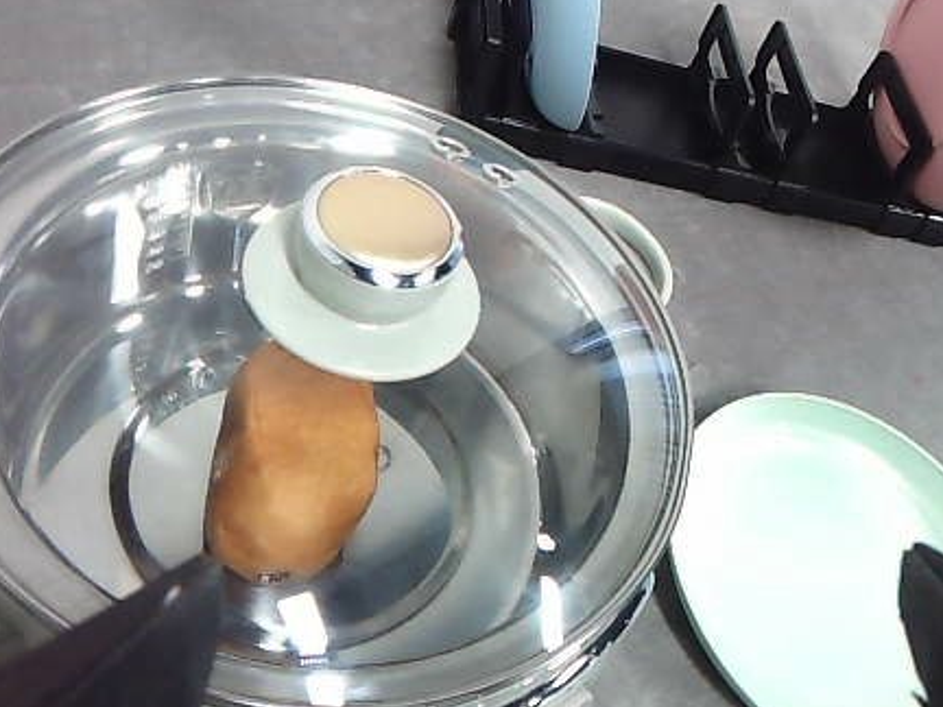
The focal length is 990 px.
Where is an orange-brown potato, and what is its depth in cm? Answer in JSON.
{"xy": [293, 478], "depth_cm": 32.7}
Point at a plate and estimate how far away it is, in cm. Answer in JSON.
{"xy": [806, 500], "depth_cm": 54.1}
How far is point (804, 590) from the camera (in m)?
0.50
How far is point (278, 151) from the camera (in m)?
0.39
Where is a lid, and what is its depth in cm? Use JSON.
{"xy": [79, 328], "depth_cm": 35.5}
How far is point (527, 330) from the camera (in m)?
0.42
